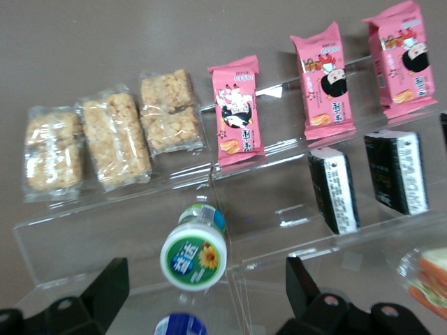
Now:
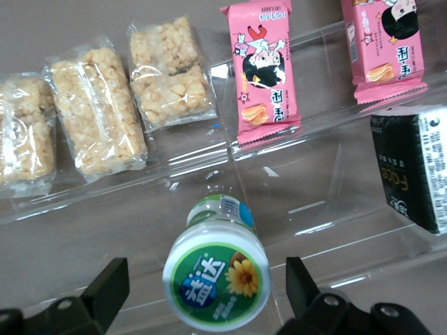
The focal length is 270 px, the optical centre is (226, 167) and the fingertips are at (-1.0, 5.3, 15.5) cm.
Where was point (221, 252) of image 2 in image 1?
[196, 241]
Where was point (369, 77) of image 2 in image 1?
[312, 122]
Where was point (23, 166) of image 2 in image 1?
[60, 178]
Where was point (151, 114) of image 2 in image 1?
[155, 143]
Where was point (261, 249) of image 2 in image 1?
[221, 240]
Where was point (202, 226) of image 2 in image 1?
[186, 225]
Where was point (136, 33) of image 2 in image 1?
[146, 80]
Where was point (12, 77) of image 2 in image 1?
[53, 110]
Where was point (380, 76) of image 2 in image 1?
[321, 122]
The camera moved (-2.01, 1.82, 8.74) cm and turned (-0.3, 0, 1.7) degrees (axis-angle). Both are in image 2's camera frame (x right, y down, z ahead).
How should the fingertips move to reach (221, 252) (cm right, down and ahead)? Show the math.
Match in image 1: (196, 241)
Lens distortion: small
Without the rotation = (196, 241) rotated by (0.3, 0, -1.7) degrees = (198, 240)
Parallax in x = 198 - 221 = -23 px
Pixels from centre = 198 - 226 = -28 px
Depth = (focal length · move right - pixels from centre · move ahead) / parallax = (270 · (-2.01) - (-28) · 8.74) / (-23) = (-542.7 - (-244.72)) / (-23) = -297.98 / (-23) = 13.0 cm
Right of the camera = (x - centre x) · depth / focal length = (221 - 226) · 13.0 / 270 = -0.2 cm
Down from the camera = (y - centre y) · depth / focal length = (252 - 167) · 13.0 / 270 = 4.1 cm
From the fingertips = (right, down, depth) - fingertips = (-0.2, 4.1, 13.0) - (-1.0, 5.3, 15.5) = (0.8, -1.2, -2.5) cm
Would the fingertips close on that exact spot? maybe
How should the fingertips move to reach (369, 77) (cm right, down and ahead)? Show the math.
Match in image 1: (312, 122)
Lens distortion: small
Without the rotation = (312, 122) rotated by (0.3, 0, -1.7) degrees = (311, 118)
Parallax in x = 311 - 369 = -58 px
Pixels from centre = 311 - 226 = 85 px
Depth = (focal length · move right - pixels from centre · move ahead) / parallax = (270 · (-2.01) - 85 · 8.74) / (-58) = (-542.7 - 742.9) / (-58) = -1285.6 / (-58) = 22.2 cm
Right of the camera ≈ 11.9 cm
Down from the camera ≈ -7.6 cm
From the fingertips = (right, down, depth) - fingertips = (11.9, -7.6, 22.2) - (-1.0, 5.3, 15.5) = (12.9, -12.9, 6.7) cm
Would the fingertips close on that exact spot? no
